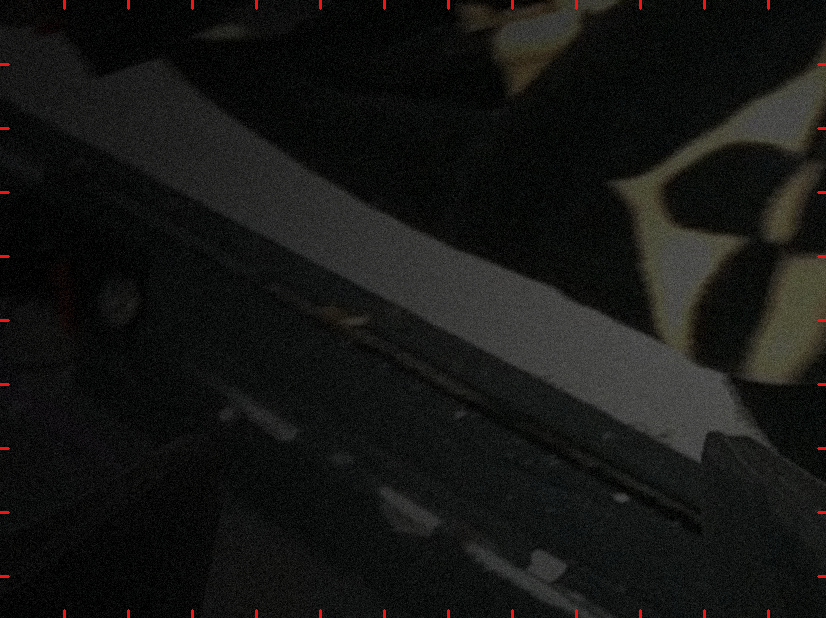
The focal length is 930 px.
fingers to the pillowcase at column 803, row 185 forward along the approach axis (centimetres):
9
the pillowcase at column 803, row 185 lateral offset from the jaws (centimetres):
8 to the right
